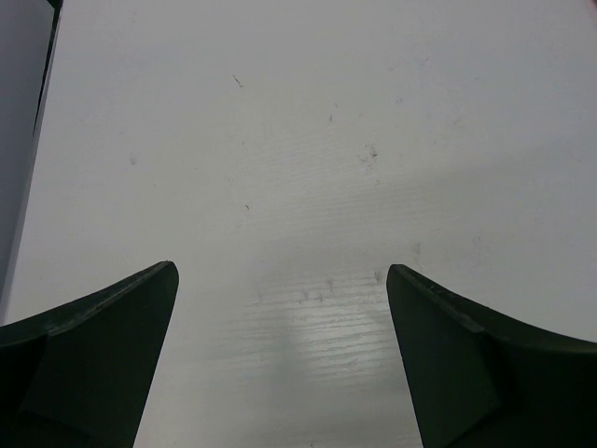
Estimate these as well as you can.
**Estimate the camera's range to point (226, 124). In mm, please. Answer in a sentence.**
From the lens, point (226, 124) is about 287 mm away.

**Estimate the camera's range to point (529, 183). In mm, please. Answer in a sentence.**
From the lens, point (529, 183) is about 220 mm away.

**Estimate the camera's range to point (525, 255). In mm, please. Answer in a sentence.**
From the lens, point (525, 255) is about 207 mm away.

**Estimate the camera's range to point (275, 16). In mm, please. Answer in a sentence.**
From the lens, point (275, 16) is about 316 mm away.

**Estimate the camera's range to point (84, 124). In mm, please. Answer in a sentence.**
From the lens, point (84, 124) is about 324 mm away.

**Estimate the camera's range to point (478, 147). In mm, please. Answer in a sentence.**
From the lens, point (478, 147) is about 235 mm away.

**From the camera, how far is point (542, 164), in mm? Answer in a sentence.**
Judging by eye, point (542, 164) is 222 mm from the camera.

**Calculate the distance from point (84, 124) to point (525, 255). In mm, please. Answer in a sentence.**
The estimated distance from point (525, 255) to point (84, 124) is 359 mm.

